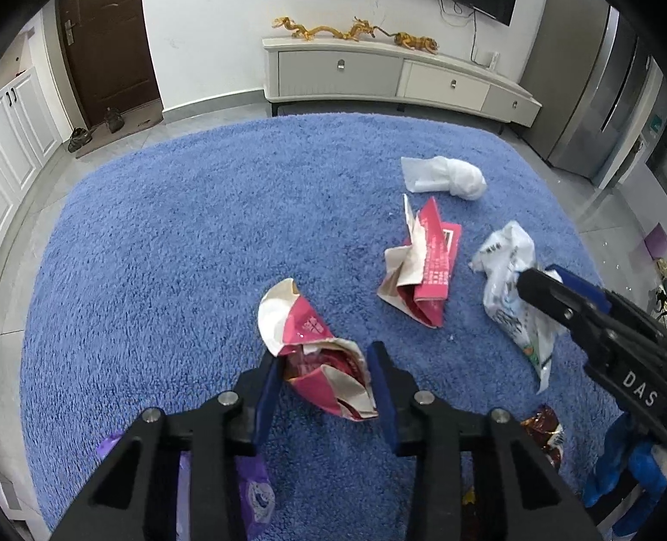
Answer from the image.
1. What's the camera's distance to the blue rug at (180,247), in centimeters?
15.7 centimeters.
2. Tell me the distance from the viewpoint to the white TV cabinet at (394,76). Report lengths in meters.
1.016 meters.
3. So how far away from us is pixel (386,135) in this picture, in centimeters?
24.3 centimeters.
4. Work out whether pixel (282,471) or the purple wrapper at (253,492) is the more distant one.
Pixel (282,471).
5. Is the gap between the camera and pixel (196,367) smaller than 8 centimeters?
No.
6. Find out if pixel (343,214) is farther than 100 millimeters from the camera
Yes.
